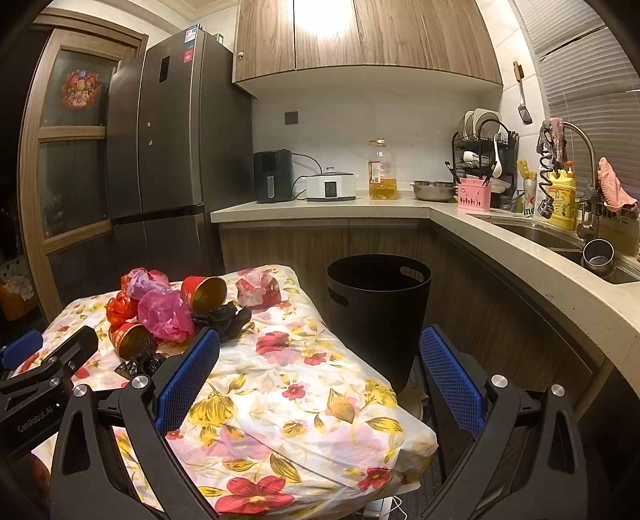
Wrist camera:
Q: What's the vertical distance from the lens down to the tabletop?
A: about 28.1 cm
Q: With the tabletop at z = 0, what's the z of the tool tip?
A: about 19.6 cm
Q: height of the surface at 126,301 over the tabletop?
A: about 9.4 cm
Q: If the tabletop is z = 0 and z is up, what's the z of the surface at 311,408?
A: about 0.0 cm
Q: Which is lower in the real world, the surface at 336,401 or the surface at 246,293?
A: the surface at 336,401
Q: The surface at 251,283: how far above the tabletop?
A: about 3.2 cm
